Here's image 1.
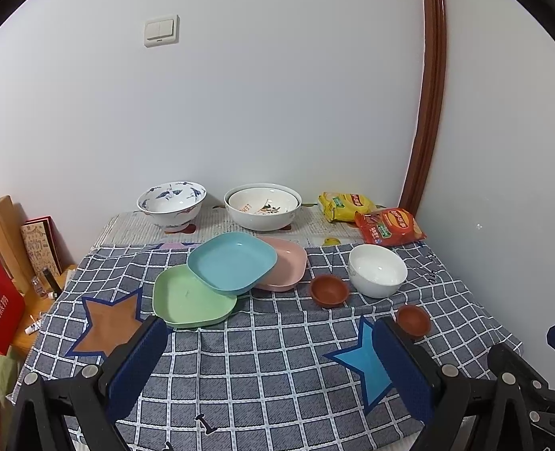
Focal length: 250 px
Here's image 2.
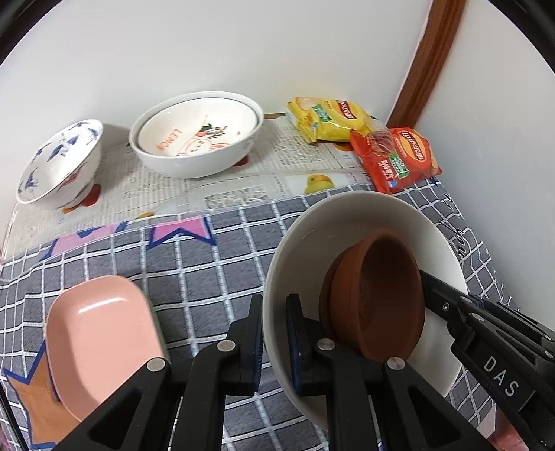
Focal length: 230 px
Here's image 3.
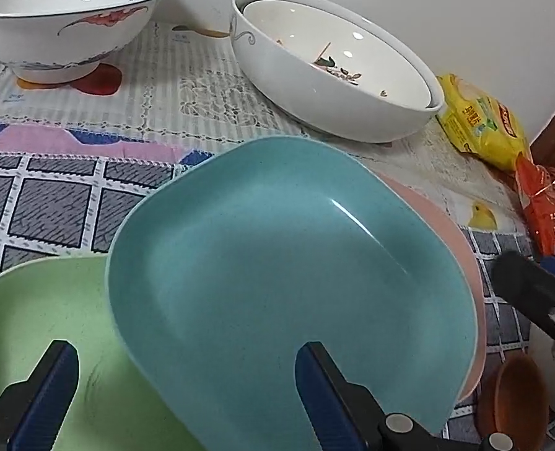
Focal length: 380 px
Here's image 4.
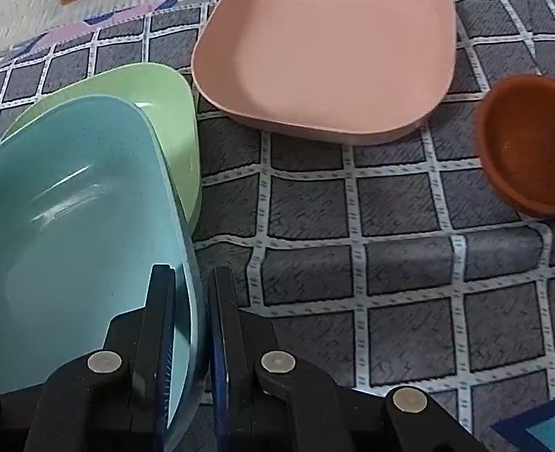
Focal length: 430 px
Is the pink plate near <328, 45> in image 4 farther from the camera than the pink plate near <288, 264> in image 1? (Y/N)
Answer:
N
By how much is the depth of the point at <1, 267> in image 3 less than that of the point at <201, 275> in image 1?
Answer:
272 millimetres
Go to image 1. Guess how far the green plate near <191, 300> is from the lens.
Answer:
397 millimetres
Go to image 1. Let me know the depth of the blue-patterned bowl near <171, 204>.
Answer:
642 millimetres
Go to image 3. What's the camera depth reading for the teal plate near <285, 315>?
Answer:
152 millimetres
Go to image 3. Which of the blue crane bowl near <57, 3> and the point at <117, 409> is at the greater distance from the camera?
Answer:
The blue crane bowl near <57, 3>
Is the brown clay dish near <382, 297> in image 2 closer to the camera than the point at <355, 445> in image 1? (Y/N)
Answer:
Y
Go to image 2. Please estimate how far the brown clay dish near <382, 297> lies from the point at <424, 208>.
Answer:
304 millimetres
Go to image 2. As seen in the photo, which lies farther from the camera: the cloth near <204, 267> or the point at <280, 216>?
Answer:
The point at <280, 216>
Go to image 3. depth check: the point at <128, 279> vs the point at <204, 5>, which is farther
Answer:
The point at <204, 5>
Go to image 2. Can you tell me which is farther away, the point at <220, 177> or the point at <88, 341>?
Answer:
The point at <220, 177>
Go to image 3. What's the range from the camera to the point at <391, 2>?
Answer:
375 millimetres
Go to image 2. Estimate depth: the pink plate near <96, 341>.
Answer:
158 millimetres
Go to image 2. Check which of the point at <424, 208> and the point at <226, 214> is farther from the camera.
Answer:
The point at <424, 208>
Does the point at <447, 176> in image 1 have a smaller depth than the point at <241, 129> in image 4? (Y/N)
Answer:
N
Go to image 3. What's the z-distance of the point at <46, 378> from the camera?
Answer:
78 millimetres
